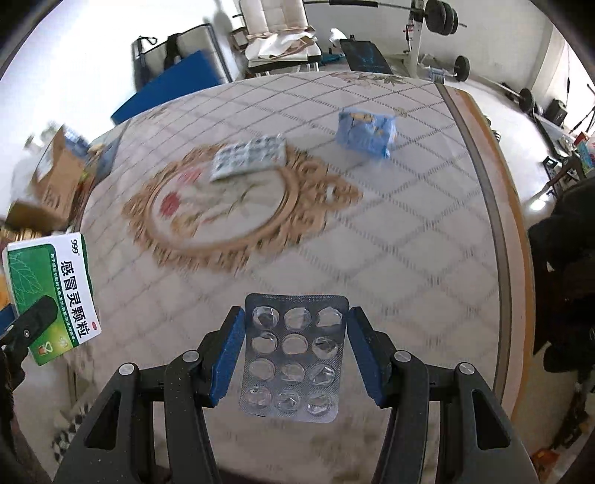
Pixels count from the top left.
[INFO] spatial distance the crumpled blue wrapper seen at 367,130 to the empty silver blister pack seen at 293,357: 30 cm.
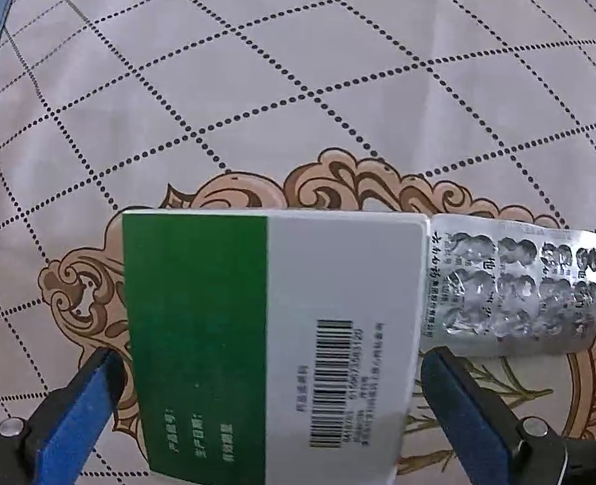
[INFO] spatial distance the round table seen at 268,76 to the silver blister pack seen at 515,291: 15 cm.
